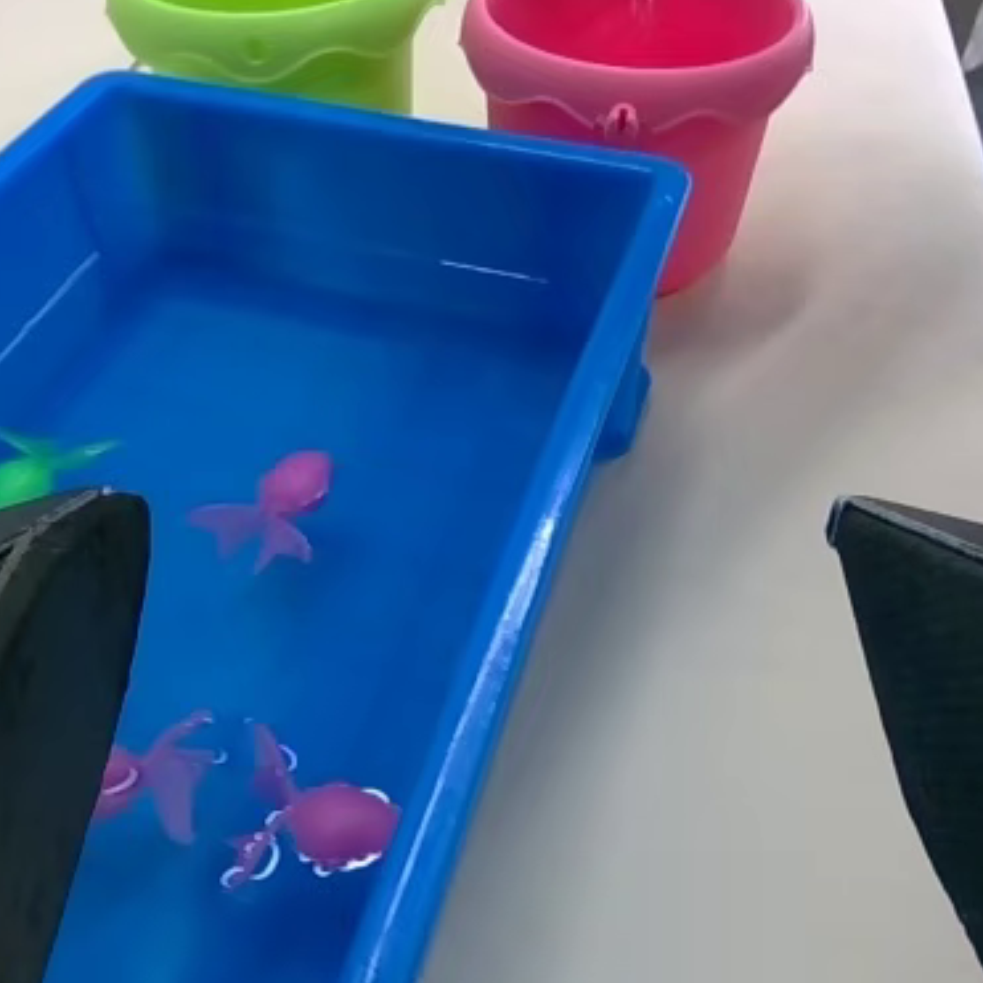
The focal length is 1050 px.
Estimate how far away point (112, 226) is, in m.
0.354
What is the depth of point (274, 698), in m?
0.247
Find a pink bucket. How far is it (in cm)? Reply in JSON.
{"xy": [682, 83], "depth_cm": 32.0}
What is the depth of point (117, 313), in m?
0.353
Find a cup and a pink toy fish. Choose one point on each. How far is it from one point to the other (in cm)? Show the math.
Cup: at (221, 17), depth ≈ 34.5 cm
Pink toy fish: at (292, 488), depth ≈ 29.0 cm
Difference across the image ≈ 15.9 cm
Depth difference = 34.5 - 29.0 = 5.5 cm
Straight-line distance = √(difference across the image² + depth difference²) = √(15.9² + 5.5²) = 16.8 cm
